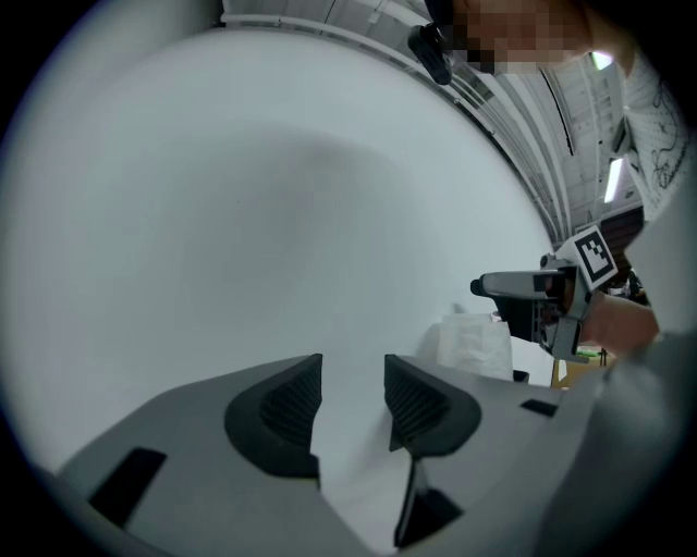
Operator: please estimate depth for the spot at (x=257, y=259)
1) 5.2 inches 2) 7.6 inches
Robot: 1
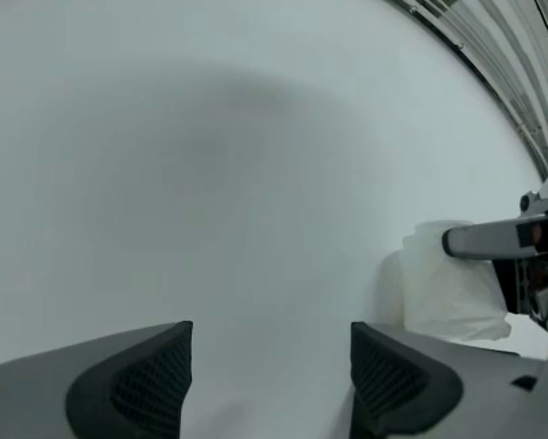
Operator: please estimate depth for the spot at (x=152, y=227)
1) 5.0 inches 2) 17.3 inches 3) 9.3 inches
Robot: 1
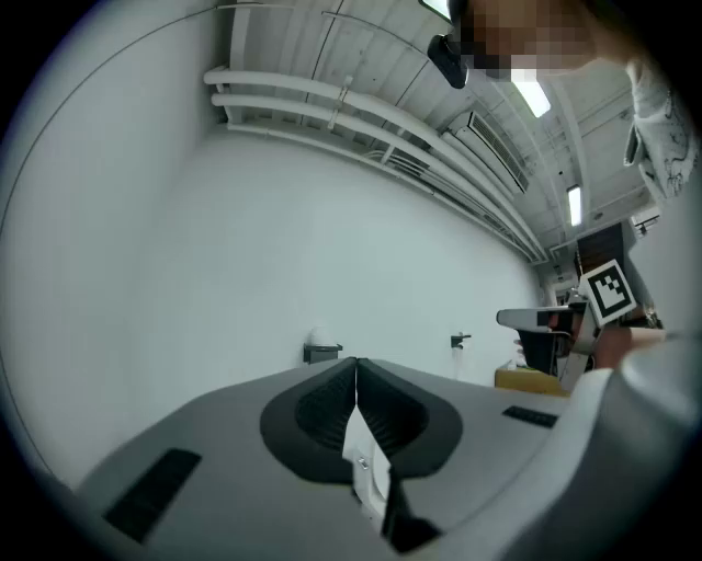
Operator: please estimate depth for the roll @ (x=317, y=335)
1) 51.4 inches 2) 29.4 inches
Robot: 2
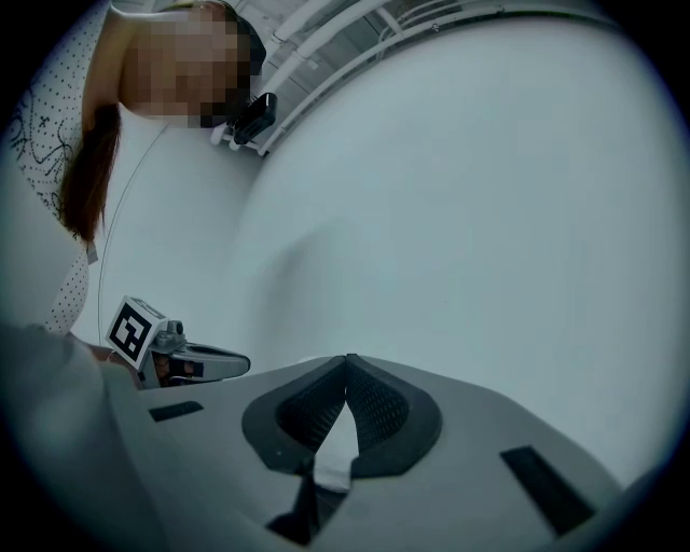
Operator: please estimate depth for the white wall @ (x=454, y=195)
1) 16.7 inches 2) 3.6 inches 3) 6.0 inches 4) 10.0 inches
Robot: 3
